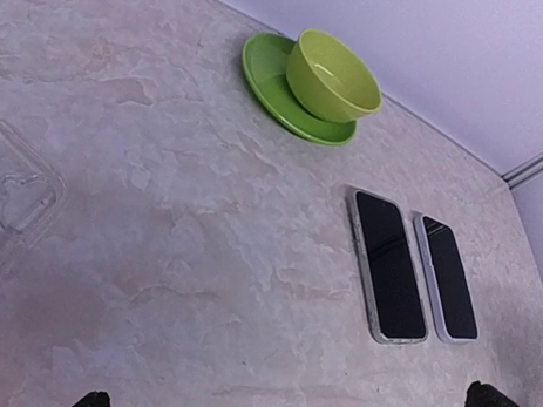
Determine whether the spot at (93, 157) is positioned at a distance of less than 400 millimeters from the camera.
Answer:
Yes.
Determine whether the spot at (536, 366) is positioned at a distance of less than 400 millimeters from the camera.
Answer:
No.
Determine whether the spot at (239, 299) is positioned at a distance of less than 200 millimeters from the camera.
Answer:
No.
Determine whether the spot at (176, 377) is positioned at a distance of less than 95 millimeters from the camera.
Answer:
No.
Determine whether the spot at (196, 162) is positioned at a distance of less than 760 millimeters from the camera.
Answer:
Yes.
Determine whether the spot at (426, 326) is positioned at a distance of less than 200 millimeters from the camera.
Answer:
No.
